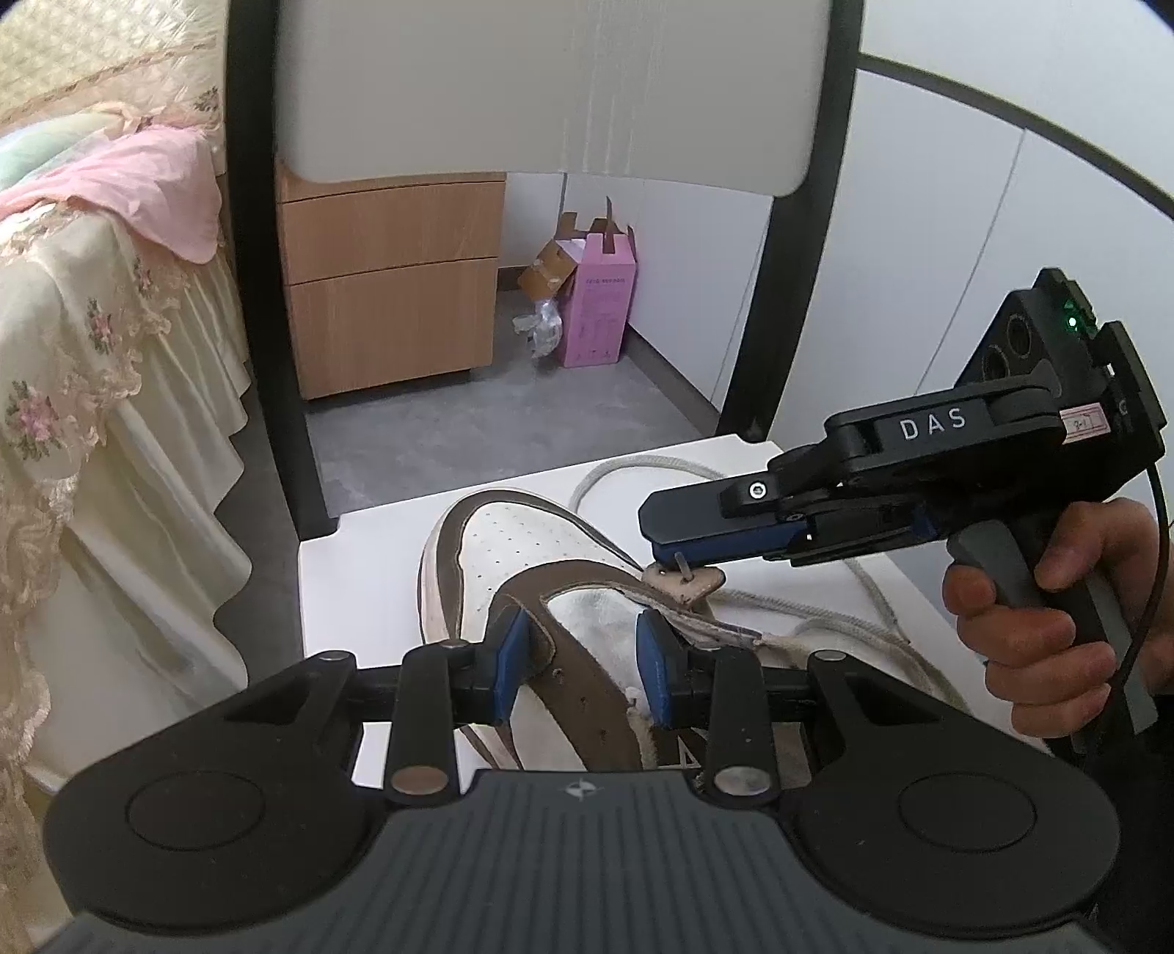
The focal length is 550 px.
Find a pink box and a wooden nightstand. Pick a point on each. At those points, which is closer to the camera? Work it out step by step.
Pink box: at (596, 296), depth ≈ 107.5 cm
Wooden nightstand: at (389, 263), depth ≈ 81.6 cm
Compare the depths: 81.6 < 107.5
Closer to the camera: wooden nightstand
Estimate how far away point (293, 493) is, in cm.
26.4
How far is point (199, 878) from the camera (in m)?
0.035
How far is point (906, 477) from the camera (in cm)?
13.8
